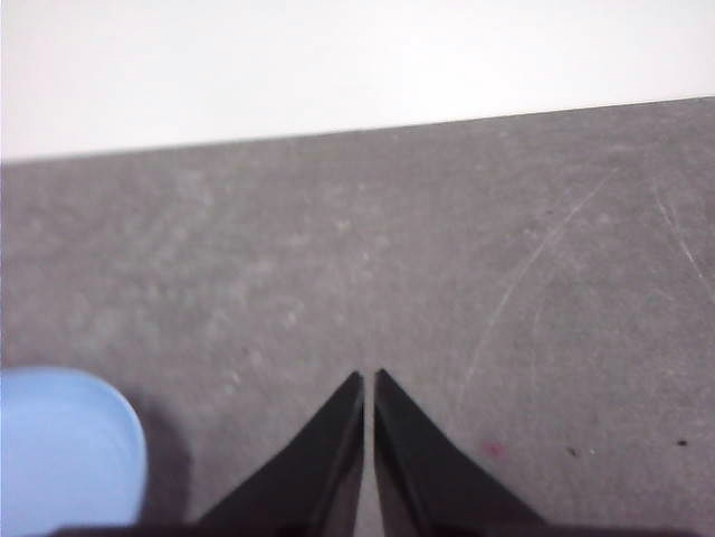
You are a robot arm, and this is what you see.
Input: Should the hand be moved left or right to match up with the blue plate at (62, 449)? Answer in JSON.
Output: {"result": "left"}
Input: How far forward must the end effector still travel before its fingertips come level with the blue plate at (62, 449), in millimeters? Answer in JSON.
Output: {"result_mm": 122}
